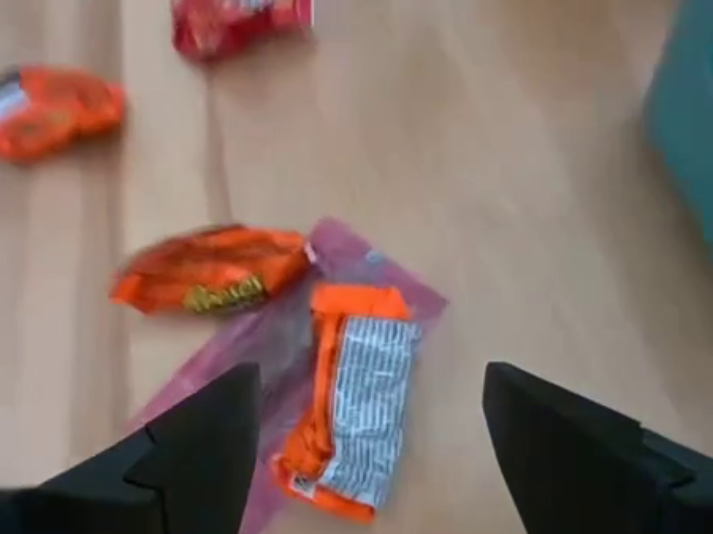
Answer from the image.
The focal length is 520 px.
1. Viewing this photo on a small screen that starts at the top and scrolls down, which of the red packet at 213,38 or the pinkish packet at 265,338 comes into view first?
the red packet
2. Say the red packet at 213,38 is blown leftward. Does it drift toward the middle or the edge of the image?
the edge
